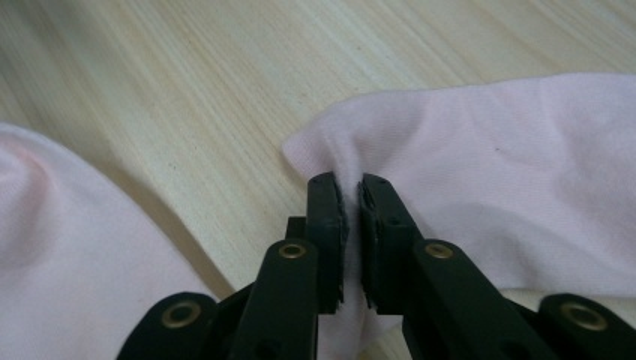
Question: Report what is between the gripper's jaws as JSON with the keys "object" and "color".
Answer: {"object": "fabric", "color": "pale pink"}

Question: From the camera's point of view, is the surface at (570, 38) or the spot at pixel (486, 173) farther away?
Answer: The surface at (570, 38)

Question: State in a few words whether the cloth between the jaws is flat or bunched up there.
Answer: bunched up into a fold

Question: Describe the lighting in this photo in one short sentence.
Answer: The lighting is dim and soft, with gentle shadows on the surface.

